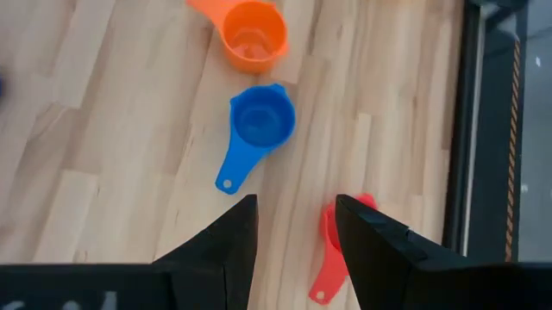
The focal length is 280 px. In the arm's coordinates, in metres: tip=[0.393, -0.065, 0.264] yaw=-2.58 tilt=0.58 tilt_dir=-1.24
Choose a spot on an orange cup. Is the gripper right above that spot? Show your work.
Orange cup: at (247, 20)
Spot straight below the gripper: (251, 211)
Error right in the image: about -0.012 m
Error up in the image: about 0.251 m
Image right, in the arm's axes = (cos(yaw), sin(yaw)) = (cos(-2.58), sin(-2.58)) = (-0.846, -0.533)
Image up, in the arm's axes = (-sin(yaw), cos(yaw)) = (0.533, -0.846)
Move = error right * image right + error up * image up = -0.012 * (-0.846, -0.533) + 0.251 * (0.533, -0.846) = (0.144, -0.206) m
New position = tip + move = (0.393, -0.065) + (0.144, -0.206) = (0.537, -0.271) m
Distance to move = sqrt(0.144^2 + (-0.206)^2) = 0.251 m
Lined up (within 0.02 m)? 0.251 >= 0.02, so no
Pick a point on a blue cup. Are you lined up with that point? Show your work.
Blue cup: at (261, 107)
Spot straight below the gripper: (251, 211)
Error right in the image: about 0.010 m
Error up in the image: about 0.136 m
Image right, in the arm's axes = (cos(yaw), sin(yaw)) = (cos(-2.58), sin(-2.58)) = (-0.846, -0.533)
Image up, in the arm's axes = (-sin(yaw), cos(yaw)) = (0.533, -0.846)
Move = error right * image right + error up * image up = 0.010 * (-0.846, -0.533) + 0.136 * (0.533, -0.846) = (0.064, -0.120) m
New position = tip + move = (0.393, -0.065) + (0.064, -0.120) = (0.457, -0.185) m
Distance to move = sqrt(0.064^2 + (-0.120)^2) = 0.136 m
Lined up (within 0.02 m)? 0.136 >= 0.02, so no
